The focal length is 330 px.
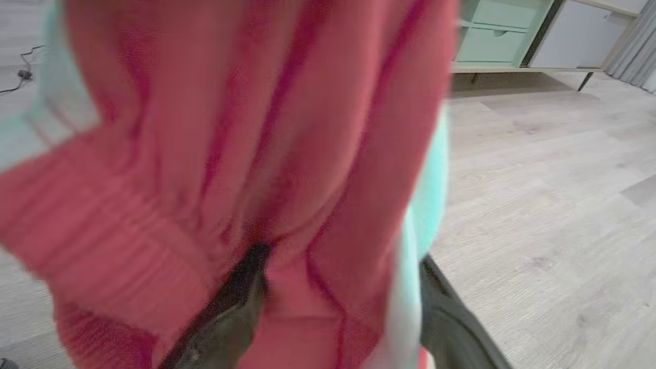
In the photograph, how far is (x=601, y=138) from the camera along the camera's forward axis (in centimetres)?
168.4

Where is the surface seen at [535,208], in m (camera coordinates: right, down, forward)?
(0.668, 0.078, 1.058)

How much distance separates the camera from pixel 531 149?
1.398 m

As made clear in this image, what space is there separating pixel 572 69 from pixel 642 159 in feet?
2.174

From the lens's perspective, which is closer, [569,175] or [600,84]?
[569,175]

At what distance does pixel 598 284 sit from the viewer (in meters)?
0.843

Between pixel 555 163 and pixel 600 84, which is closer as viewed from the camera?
pixel 555 163

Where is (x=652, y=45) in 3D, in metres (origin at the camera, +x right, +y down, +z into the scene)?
(2.687, -1.158, 2.676)

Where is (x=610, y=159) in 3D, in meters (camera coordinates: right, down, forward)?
(1.286, -0.113, 1.487)

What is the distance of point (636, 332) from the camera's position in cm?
74.2

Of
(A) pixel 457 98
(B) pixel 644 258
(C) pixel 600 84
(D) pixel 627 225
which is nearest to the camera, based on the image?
(B) pixel 644 258

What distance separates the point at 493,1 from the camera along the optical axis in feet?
4.341

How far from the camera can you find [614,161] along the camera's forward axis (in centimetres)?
148.4

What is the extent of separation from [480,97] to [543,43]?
14.42 inches

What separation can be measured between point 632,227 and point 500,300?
0.744 m

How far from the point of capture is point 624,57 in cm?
281.5

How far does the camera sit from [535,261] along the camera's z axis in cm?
86.5

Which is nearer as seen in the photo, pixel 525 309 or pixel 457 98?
pixel 525 309

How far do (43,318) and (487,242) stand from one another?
972mm

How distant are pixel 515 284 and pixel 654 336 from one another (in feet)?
1.132

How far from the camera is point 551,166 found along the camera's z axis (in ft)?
4.308

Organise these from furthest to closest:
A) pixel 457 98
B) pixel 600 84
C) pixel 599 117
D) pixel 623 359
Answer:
pixel 600 84 > pixel 599 117 > pixel 457 98 > pixel 623 359

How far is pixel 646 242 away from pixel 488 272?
0.689m
